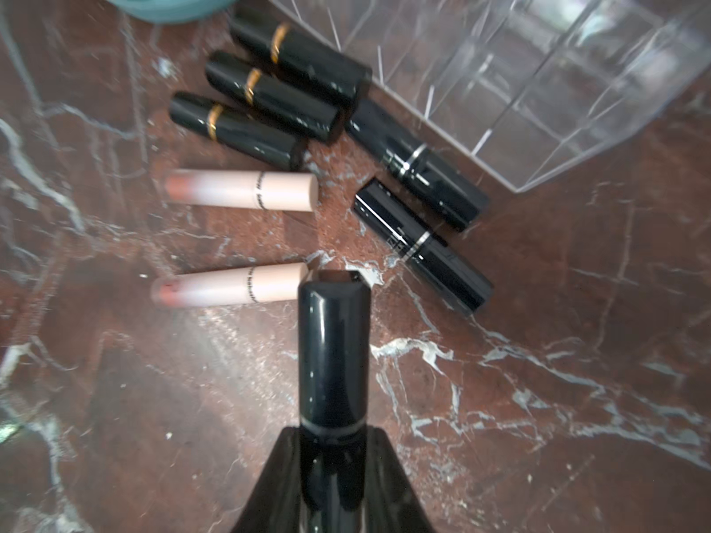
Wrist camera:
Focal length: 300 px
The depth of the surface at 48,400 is 197mm.
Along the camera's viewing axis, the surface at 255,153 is 157mm out.
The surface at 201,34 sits 176mm from the camera.
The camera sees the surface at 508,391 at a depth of 158mm.
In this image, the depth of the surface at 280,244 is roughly 172mm.
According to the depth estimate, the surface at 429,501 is 164mm from the camera.
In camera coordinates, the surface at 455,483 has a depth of 162mm.
